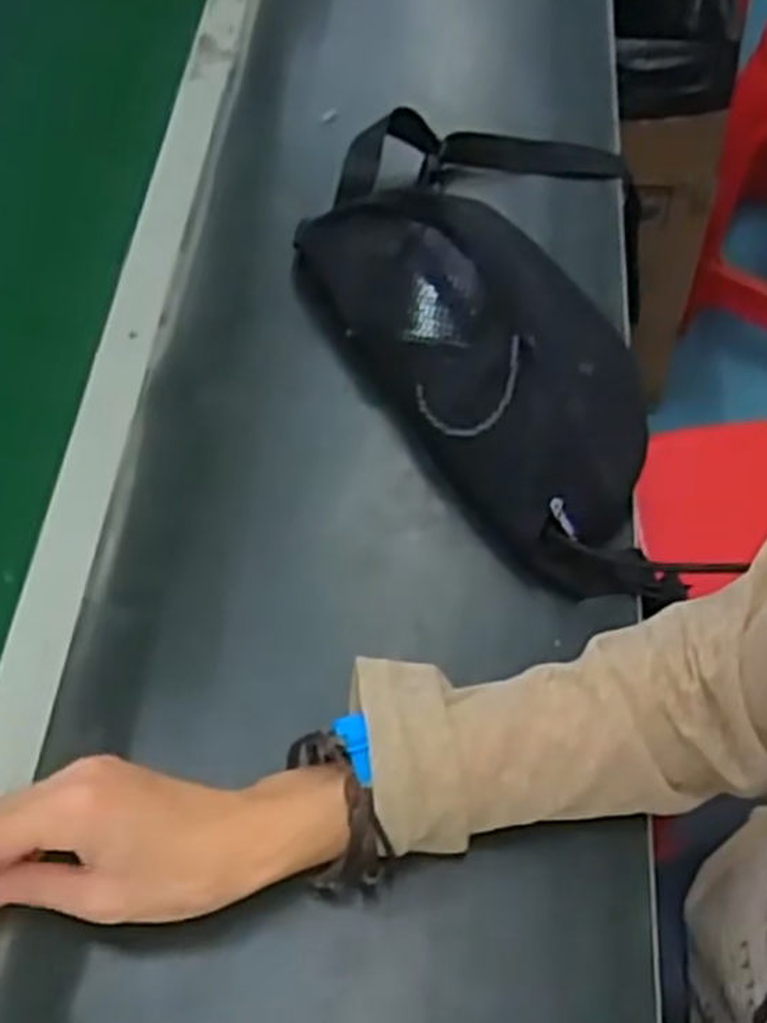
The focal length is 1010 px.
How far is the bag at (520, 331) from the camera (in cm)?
61.3
